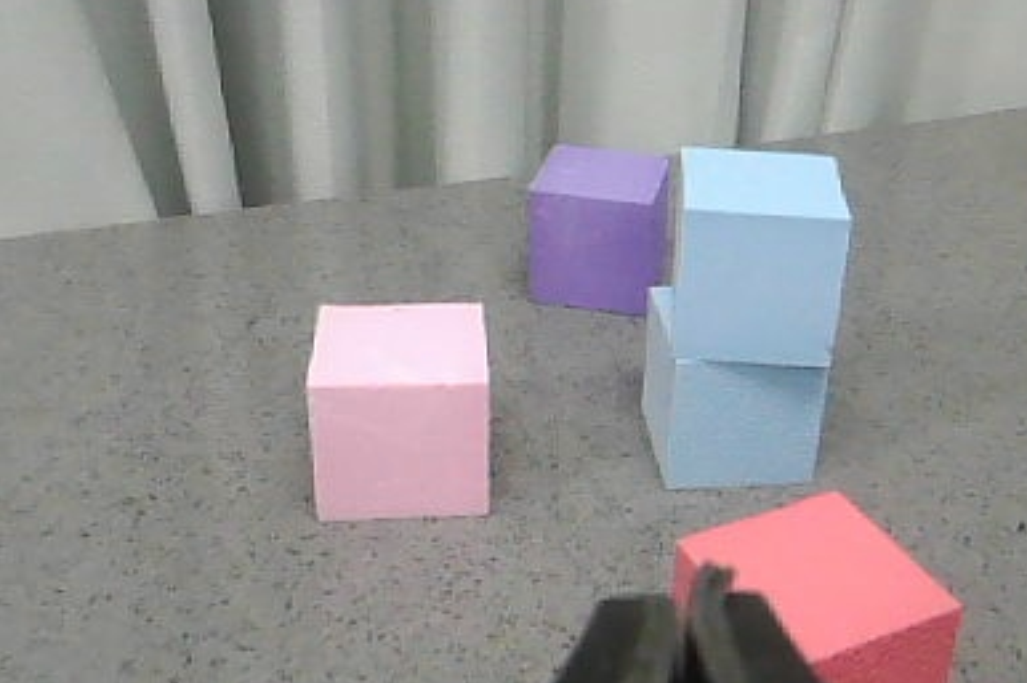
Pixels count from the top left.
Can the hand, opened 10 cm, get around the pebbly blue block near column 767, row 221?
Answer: Yes.
